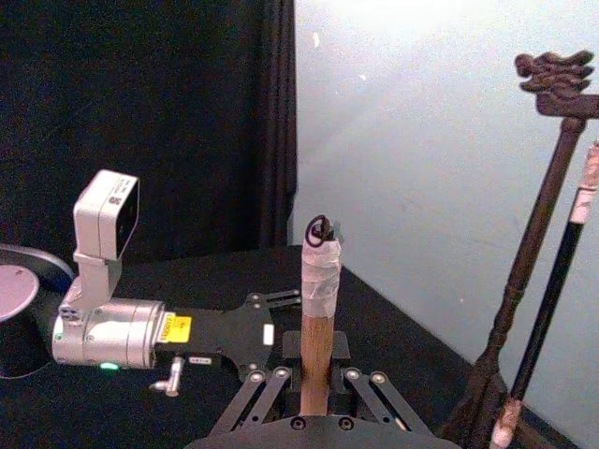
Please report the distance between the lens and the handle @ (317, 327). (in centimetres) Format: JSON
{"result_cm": 13.2}
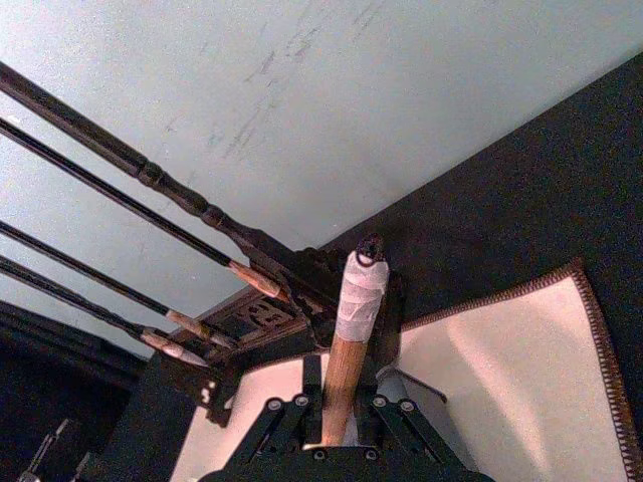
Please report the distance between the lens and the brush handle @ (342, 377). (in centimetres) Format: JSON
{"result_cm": 14.0}
